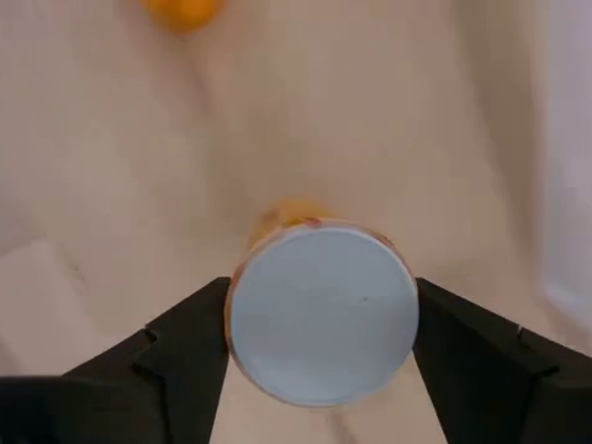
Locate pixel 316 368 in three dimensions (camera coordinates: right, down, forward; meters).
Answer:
(0.005, 0.033, 0.091)

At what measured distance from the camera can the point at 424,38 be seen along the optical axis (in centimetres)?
17.7

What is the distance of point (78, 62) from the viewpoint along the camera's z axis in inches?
6.42

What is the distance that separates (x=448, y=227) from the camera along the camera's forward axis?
194 millimetres

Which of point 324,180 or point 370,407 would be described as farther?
point 370,407

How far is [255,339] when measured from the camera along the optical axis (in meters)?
0.088

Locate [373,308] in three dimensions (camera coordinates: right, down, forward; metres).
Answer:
(0.017, 0.019, 0.089)

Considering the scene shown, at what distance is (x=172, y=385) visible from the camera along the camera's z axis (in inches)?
2.45

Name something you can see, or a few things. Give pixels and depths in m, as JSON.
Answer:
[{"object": "white cap", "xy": [318, 327], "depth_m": 0.089}]

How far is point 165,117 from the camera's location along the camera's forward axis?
17.1 centimetres

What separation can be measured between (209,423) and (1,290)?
148mm

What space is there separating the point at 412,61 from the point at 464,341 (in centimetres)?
14.0

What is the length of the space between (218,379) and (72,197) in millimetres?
125

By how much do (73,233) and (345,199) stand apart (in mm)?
124

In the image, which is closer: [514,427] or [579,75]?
[514,427]

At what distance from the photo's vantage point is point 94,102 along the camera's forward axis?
6.56 inches

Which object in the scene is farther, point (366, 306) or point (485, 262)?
point (485, 262)

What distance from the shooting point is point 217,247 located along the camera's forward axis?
18.4 centimetres
